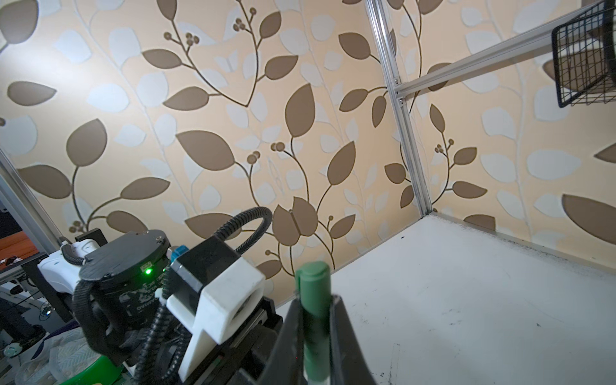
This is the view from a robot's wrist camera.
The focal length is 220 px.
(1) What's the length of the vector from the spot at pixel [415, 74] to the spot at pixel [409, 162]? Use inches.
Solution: approximately 10.9in
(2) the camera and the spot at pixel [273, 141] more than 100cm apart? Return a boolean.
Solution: false
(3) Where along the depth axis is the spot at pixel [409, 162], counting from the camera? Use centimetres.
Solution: approximately 79.4cm
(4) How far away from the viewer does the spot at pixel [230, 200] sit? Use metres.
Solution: approximately 0.639m
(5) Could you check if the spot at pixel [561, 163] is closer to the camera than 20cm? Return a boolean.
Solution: false
